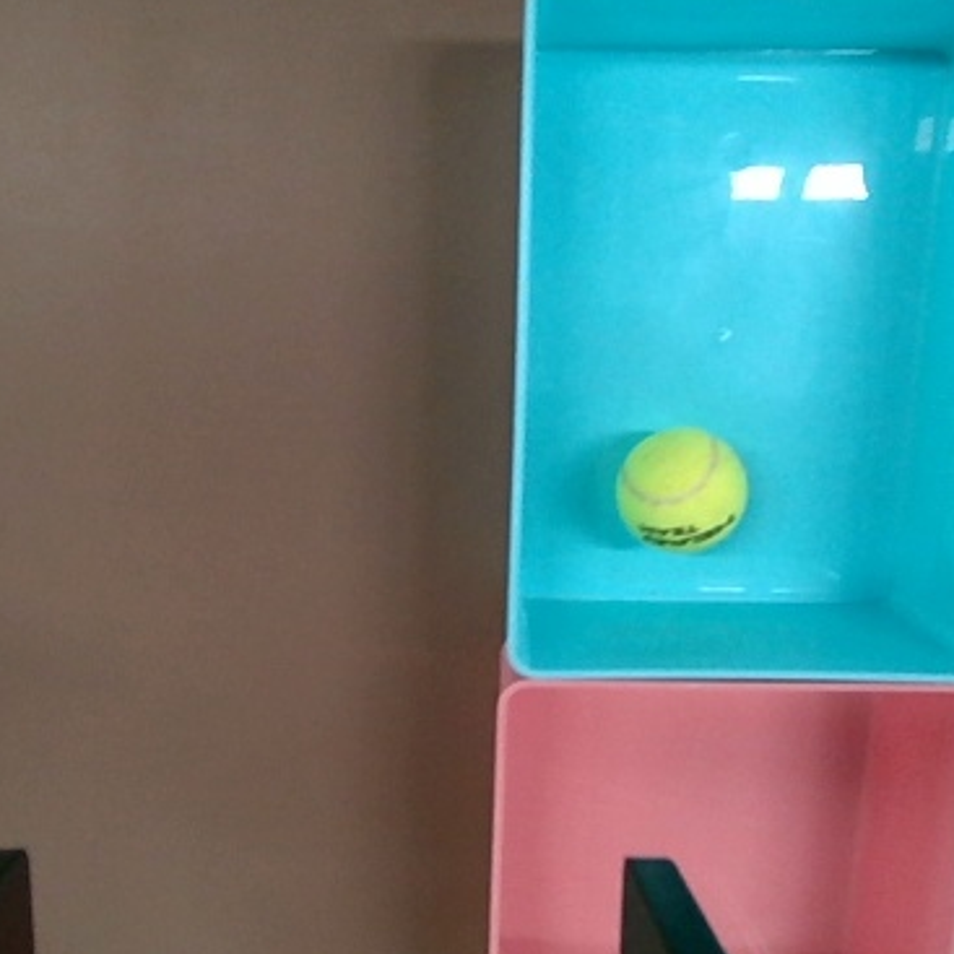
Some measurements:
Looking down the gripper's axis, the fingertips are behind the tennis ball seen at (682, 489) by 34.8 centimeters.
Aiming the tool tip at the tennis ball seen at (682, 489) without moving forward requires 15.5 centimeters right and 3.1 centimeters up.
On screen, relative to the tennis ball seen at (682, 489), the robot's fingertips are lower.
